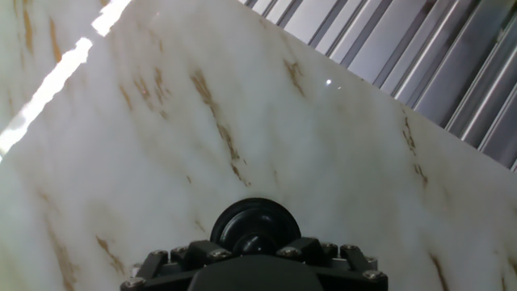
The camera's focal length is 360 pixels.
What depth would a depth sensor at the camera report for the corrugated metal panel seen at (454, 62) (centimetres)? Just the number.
38.4
